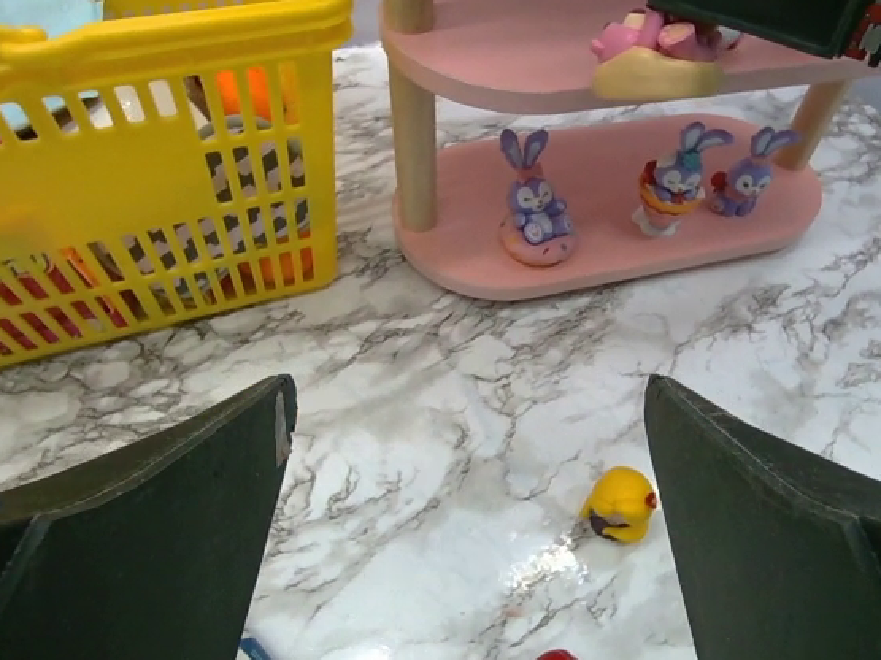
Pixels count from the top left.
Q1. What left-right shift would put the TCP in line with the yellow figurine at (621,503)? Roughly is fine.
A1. Right 8 centimetres.

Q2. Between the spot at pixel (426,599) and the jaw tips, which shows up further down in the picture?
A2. The spot at pixel (426,599).

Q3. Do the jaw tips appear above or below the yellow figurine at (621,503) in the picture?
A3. Above.

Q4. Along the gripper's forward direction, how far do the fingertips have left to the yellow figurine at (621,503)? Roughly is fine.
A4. 6 centimetres.

